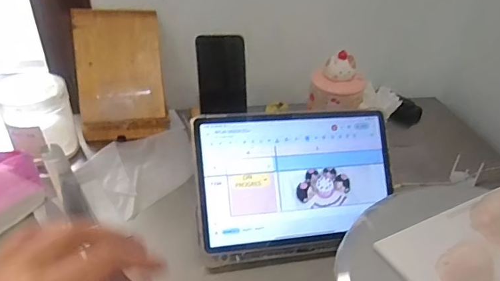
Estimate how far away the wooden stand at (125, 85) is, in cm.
67.6
